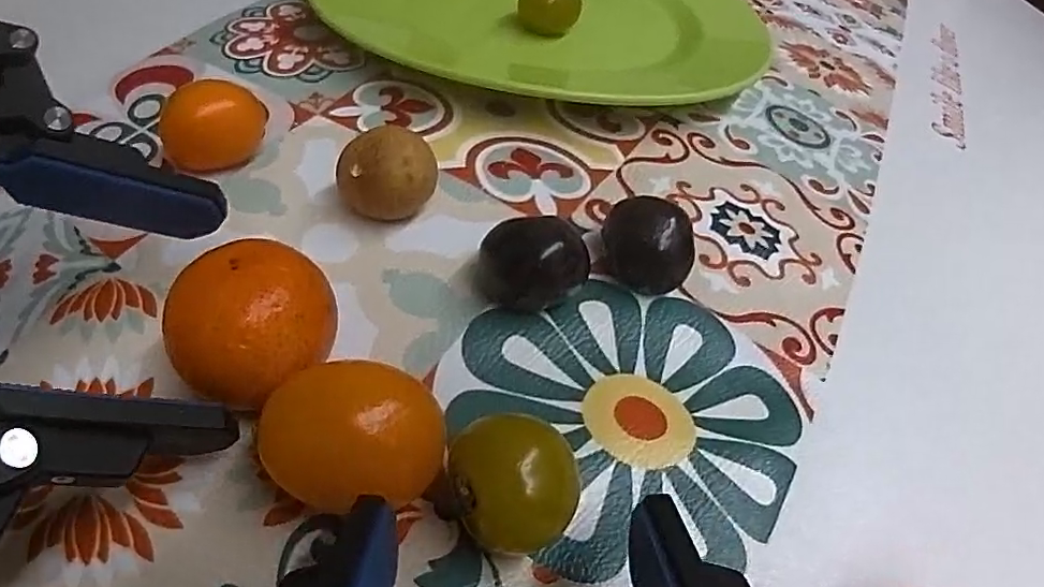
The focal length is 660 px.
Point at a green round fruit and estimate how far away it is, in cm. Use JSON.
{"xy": [515, 482], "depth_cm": 12.4}
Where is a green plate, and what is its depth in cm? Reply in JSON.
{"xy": [612, 56], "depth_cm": 26.6}
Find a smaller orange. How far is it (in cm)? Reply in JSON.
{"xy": [354, 437], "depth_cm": 12.2}
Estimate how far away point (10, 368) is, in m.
0.142
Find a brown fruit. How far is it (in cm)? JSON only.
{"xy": [388, 174], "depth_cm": 17.6}
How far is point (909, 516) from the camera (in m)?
0.155
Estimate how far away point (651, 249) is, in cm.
17.6
